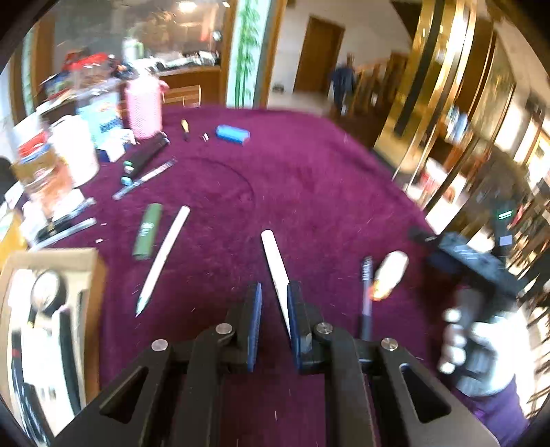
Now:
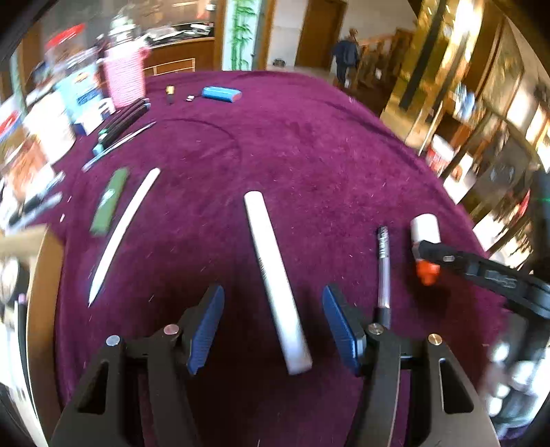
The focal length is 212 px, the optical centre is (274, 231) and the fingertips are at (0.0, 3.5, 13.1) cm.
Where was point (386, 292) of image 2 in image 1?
[368, 307]
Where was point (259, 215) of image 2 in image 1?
[272, 250]
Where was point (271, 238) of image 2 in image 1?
[282, 267]
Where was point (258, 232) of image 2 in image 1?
[272, 263]
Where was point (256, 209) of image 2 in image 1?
[269, 246]
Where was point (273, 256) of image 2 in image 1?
[284, 280]
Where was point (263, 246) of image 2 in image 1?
[277, 273]
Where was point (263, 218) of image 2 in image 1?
[275, 252]
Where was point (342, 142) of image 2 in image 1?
[337, 184]
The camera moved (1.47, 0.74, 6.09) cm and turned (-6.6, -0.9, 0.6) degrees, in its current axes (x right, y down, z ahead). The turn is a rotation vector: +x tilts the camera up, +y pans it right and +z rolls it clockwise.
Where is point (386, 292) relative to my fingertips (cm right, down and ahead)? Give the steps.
In image 1: (368, 307)
Lens distortion: noticeable, but triangulation still works here
With the camera's turn undone = (368, 307) rotated by (6.6, 0.9, -0.6) degrees = (369, 280)
Shift in x = 369 - 386 = -17 px
Pixels from centre = 369 - 274 = 95 px
Depth = (focal length × move right - pixels from centre × move ahead) / shift = (212 × 1.47 - 95 × 6.09) / (-17) = (311.64 - 578.55) / (-17) = -266.91 / (-17) = 15.7 cm
Right of the camera ≈ 9.6 cm
Down from the camera ≈ 5.2 cm
Offset = (right, down, depth) - fingertips = (9.6, 5.2, 15.7) - (0.0, 3.5, 13.1) = (9.6, 1.7, 2.6) cm
Between the fingers? no
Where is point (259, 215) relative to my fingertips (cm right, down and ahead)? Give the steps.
In image 1: (272, 250)
Lens distortion: too large to triangulate
Depth ≈ 17.5 cm
Right of the camera = (x - centre x) × depth / focal length = (259 - 274) × 17.5 / 212 = -1.2 cm
Down from the camera = (y - centre y) × depth / focal length = (215 - 231) × 17.5 / 212 = -1.3 cm
Offset = (right, down, depth) - fingertips = (-1.2, -1.3, 17.5) - (0.0, 3.5, 13.1) = (-1.2, -4.8, 4.4) cm
Between the fingers? no
